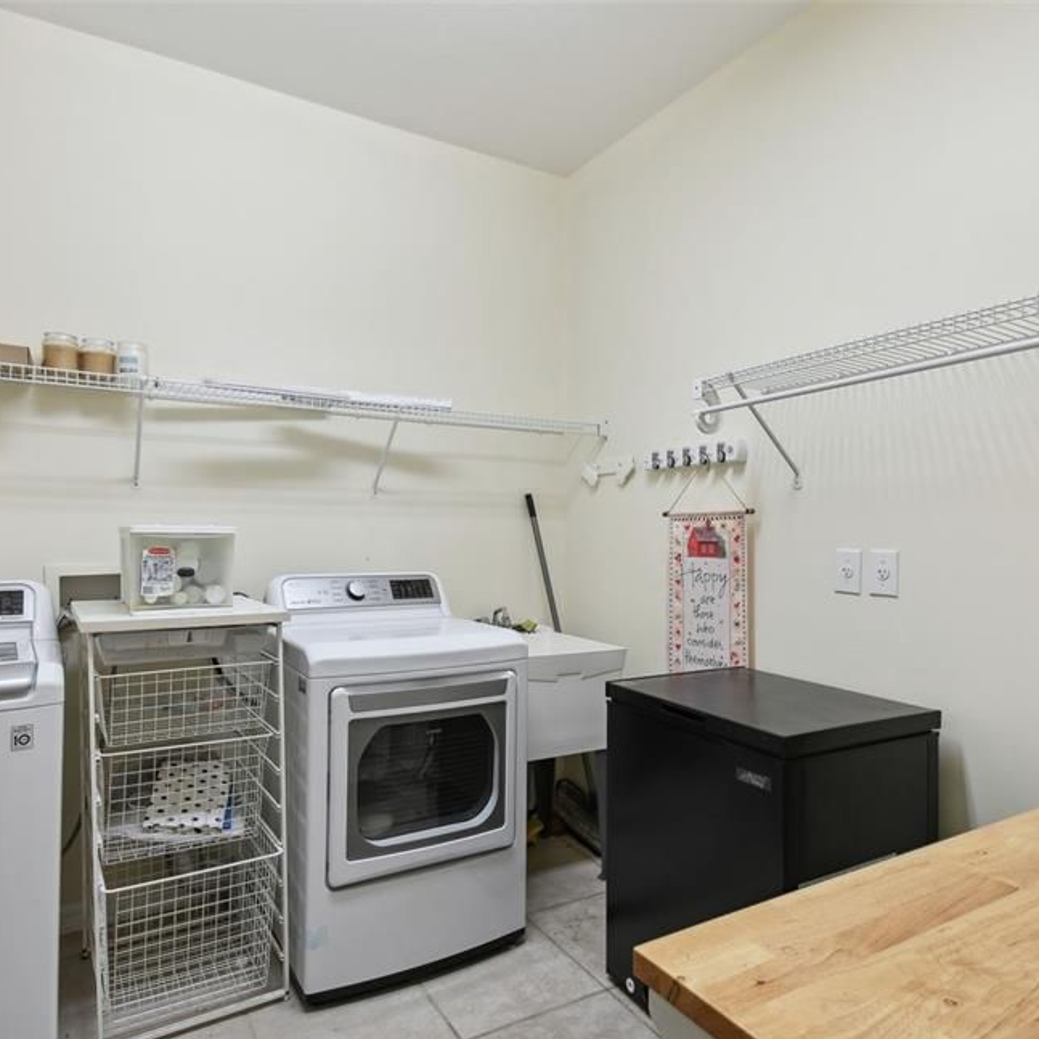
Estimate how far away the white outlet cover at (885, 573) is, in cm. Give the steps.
Edges: (882, 549), (882, 597)
True size ≈ 13.1 cm
Size in pixels = 597 − 549 = 48 px
Focal length ≈ 740 px
Depth = focal length × true size ÷ size in pixels = 740 × 13.1 ÷ 48 = 202.0 cm
